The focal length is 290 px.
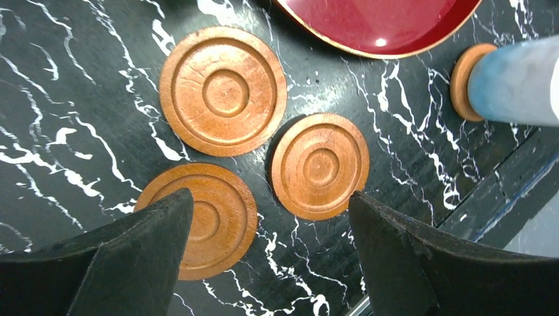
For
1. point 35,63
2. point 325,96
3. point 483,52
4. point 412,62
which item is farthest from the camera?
point 483,52

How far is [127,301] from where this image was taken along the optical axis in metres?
0.08

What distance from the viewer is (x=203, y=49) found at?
0.23 m

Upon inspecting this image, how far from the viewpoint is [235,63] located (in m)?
0.24

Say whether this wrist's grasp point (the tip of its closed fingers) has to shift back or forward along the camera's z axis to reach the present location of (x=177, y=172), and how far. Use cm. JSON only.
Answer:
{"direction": "forward", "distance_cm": 9.1}

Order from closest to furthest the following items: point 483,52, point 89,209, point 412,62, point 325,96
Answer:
point 89,209 → point 325,96 → point 412,62 → point 483,52

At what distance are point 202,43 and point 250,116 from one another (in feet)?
0.24

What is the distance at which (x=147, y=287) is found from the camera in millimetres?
96

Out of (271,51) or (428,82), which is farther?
(428,82)

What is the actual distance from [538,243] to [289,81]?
488 millimetres

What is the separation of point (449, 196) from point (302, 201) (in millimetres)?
214

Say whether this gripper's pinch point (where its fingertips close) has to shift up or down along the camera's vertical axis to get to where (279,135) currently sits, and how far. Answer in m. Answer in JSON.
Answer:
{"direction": "up", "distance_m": 0.042}

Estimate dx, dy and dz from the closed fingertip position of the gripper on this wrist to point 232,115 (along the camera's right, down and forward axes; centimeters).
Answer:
(-3.5, -5.8, 10.4)

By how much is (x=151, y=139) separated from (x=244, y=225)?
0.371 feet

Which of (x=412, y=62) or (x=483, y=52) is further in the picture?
(x=483, y=52)

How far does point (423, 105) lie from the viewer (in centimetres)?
32.7

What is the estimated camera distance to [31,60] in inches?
8.05

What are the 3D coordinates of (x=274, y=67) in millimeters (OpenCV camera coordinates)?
(0, -83, 252)

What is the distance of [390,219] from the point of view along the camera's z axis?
100mm

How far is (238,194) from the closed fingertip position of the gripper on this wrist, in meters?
0.12

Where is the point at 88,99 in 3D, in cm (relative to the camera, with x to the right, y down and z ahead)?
(-14.5, -4.8, 22.0)

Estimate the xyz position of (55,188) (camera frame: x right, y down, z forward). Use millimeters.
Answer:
(-174, 22, 223)

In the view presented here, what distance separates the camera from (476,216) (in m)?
0.39

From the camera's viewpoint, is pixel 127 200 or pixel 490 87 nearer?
pixel 127 200

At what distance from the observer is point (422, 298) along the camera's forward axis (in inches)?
3.00

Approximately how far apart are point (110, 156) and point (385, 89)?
0.904 feet

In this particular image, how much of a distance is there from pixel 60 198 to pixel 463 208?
17.86 inches
